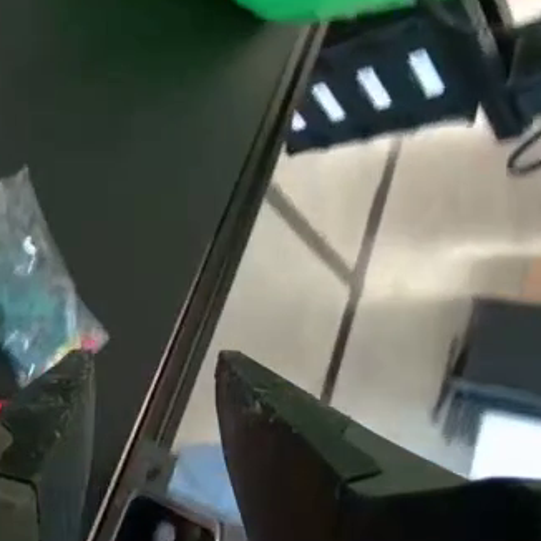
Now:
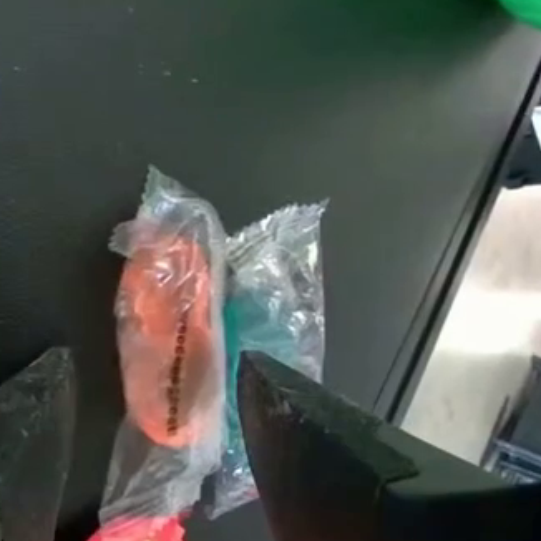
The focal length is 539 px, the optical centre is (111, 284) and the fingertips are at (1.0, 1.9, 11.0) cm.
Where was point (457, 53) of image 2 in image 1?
[218, 52]
